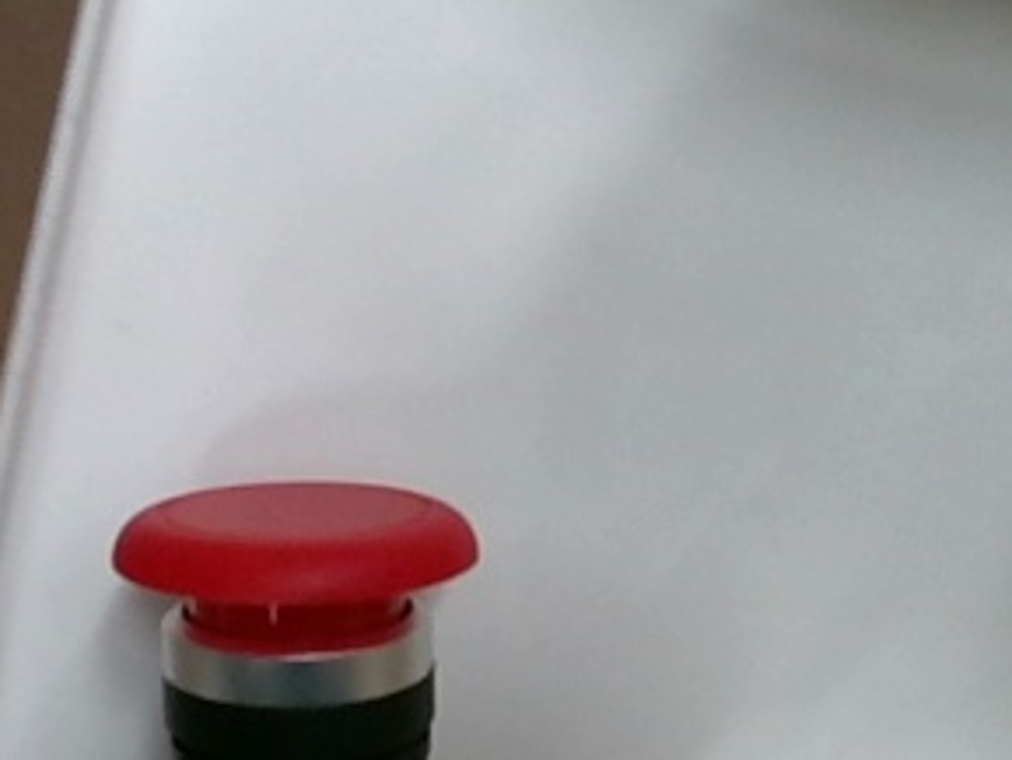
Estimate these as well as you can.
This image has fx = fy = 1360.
[INFO] the red button @ (281, 565) distance from lens (centimeters): 12.2
[INFO] the red button @ (281, 565) span (centimeters): 3.3
